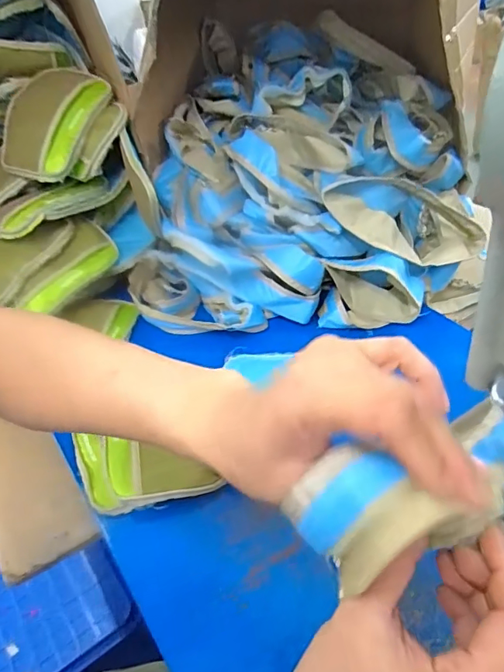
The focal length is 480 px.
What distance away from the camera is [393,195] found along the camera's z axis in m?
0.708

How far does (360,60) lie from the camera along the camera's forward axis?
0.983 m

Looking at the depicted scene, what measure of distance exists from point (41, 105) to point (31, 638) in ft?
2.788

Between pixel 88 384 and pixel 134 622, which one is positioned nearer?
pixel 88 384

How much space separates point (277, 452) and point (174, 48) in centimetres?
83.8

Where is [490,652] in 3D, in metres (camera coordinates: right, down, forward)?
(0.094, 0.124, 0.166)

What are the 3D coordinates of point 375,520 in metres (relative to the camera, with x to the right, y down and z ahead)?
(0.053, 0.077, 0.188)

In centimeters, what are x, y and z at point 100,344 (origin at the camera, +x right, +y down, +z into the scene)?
(-9.4, 0.8, 33.0)

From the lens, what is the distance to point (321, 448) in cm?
21.2

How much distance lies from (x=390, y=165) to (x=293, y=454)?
66.2 cm

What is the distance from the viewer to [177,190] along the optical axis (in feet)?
2.693

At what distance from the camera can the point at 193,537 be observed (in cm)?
51.3

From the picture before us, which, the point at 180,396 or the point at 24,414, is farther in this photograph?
the point at 24,414

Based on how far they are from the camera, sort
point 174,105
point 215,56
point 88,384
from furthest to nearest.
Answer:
point 215,56
point 174,105
point 88,384

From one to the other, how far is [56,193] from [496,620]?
2.581ft

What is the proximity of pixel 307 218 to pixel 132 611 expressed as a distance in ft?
2.217

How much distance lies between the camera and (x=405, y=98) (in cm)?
86.9

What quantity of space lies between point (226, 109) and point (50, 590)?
0.894 metres

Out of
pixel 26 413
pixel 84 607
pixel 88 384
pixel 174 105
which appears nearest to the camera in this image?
pixel 88 384

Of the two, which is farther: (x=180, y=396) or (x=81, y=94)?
(x=81, y=94)

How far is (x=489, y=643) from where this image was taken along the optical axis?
0.552ft

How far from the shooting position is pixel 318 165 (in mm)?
786

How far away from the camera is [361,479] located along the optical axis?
0.200 m
